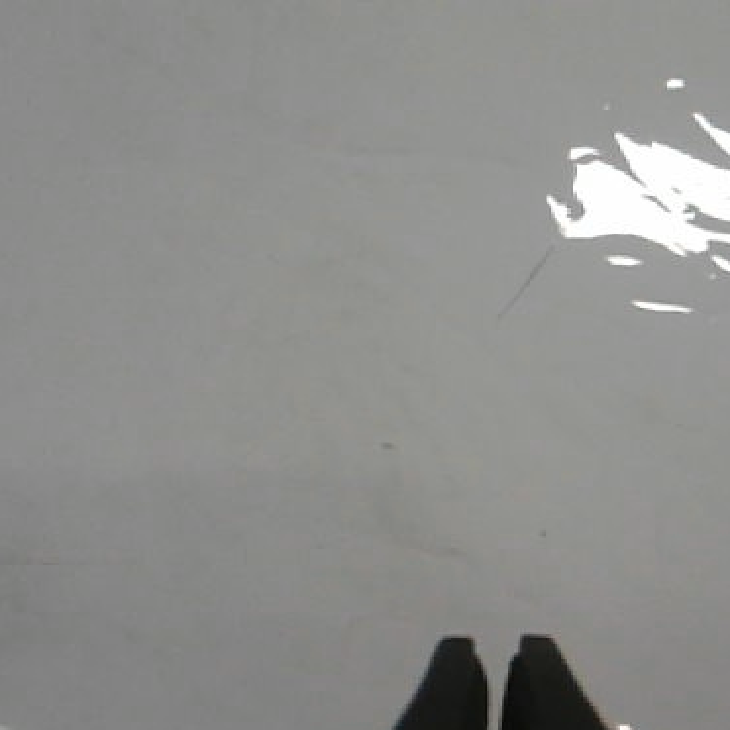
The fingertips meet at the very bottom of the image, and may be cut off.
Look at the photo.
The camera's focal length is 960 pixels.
To face the thin short dark stroke @ x=522, y=285 head-on, the arm should shift in its camera frame up.
To be in line with the thin short dark stroke @ x=522, y=285, the fingertips should slide 0.6 cm right.
